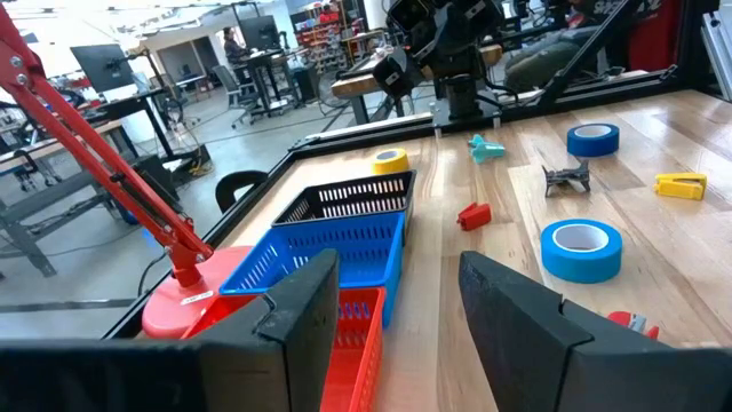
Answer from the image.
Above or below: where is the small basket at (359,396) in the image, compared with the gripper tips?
Below.
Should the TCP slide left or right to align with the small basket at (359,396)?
Left.
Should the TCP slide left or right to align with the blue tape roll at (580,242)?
Right.
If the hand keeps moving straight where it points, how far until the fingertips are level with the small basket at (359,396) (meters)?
Around 0.061 meters.
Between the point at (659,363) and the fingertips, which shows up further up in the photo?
The fingertips.
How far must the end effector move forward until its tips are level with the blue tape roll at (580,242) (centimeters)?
Around 20.4 centimeters.
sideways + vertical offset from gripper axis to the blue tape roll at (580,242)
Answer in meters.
0.178 meters to the right, then 0.084 meters down.
